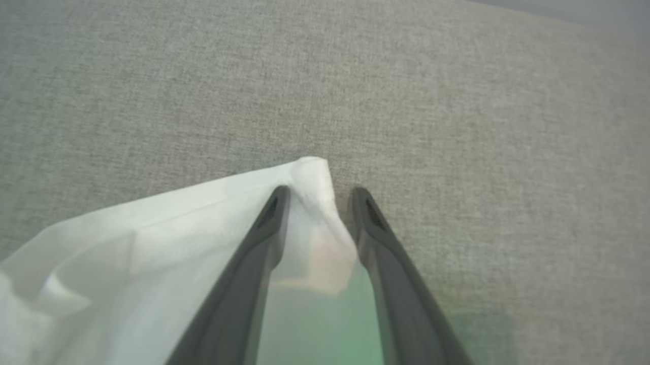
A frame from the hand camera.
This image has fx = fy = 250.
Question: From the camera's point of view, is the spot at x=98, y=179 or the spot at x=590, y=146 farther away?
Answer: spot at x=590, y=146

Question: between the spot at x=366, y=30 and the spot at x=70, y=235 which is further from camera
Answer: spot at x=366, y=30

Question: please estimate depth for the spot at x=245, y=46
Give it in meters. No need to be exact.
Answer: 0.11

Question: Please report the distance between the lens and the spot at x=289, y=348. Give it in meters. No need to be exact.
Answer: 0.09

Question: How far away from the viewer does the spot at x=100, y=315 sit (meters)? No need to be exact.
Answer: 0.08

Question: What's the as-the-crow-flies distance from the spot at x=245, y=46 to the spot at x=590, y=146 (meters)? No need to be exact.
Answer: 0.17

